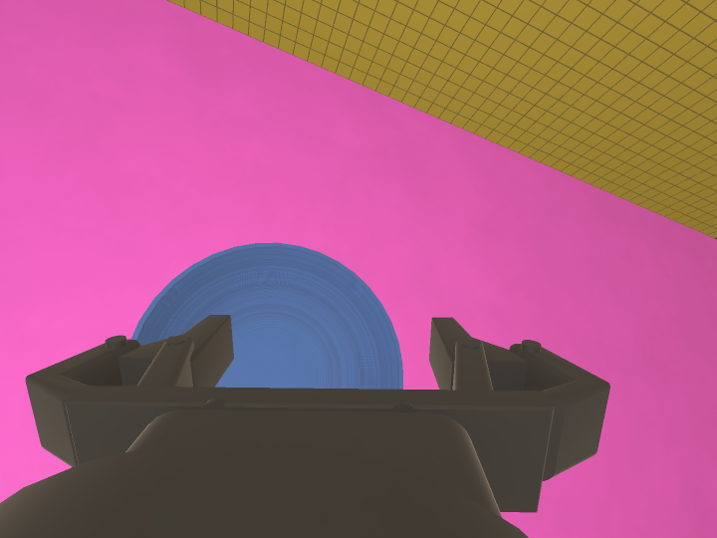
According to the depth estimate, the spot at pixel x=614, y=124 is 618 millimeters from the camera.
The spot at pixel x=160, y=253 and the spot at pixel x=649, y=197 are 870 millimeters apart.
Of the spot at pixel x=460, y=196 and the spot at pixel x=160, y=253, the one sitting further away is the spot at pixel x=460, y=196.
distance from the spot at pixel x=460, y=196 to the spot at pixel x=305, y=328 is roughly 229 millimeters
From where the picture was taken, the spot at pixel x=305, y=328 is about 303 millimeters away.
